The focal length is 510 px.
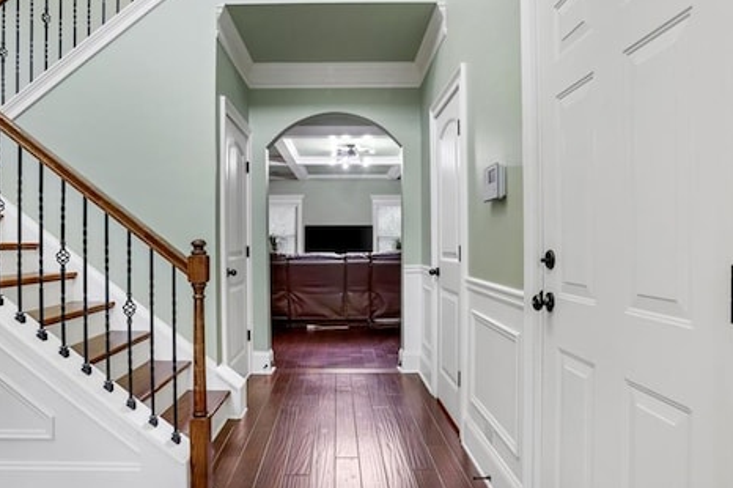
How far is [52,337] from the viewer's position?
7.05 ft

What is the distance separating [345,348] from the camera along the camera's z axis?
5431 mm

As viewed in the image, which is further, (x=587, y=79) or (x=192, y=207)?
(x=192, y=207)

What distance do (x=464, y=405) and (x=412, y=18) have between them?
2.52 meters

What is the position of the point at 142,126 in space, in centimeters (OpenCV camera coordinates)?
(-141, -74, 318)

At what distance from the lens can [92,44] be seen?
124 inches

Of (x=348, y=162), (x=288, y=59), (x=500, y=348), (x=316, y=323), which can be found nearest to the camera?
(x=500, y=348)

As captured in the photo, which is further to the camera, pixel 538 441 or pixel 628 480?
pixel 538 441

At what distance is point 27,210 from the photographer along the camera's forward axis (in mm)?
3194

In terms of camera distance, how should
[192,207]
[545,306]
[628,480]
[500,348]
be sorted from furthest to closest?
[192,207] > [500,348] > [545,306] > [628,480]

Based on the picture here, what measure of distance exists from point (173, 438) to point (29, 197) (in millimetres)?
2032

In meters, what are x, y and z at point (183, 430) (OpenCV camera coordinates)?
(-0.88, 0.89, 2.40)

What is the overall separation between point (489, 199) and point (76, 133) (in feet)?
8.52

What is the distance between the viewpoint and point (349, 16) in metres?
3.47

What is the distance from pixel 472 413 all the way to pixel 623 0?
203 centimetres

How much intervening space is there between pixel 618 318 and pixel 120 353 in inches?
95.4

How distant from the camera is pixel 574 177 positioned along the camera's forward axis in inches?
61.9

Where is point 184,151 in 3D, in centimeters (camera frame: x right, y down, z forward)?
(-114, -58, 318)

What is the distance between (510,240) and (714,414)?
1171mm

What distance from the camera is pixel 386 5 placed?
3.36 meters

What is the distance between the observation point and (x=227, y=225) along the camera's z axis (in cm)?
348

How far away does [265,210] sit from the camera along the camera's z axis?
4.48 meters

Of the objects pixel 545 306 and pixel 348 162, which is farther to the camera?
pixel 348 162
